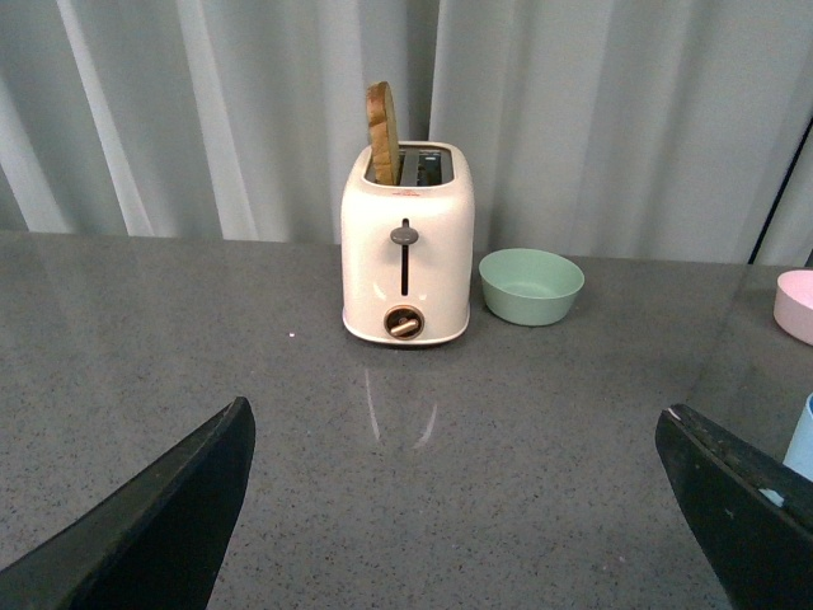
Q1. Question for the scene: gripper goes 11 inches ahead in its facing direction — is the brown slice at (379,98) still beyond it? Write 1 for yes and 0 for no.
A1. 1

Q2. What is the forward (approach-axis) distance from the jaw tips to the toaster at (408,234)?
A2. About 13.2 inches, forward only.

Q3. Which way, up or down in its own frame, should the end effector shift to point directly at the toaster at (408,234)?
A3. The gripper should go down.

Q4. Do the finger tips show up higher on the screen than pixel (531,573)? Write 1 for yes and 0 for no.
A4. 1.

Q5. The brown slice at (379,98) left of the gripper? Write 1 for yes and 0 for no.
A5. 1

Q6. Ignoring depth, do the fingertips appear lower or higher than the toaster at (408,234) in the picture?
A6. The fingertips are lower in the picture.

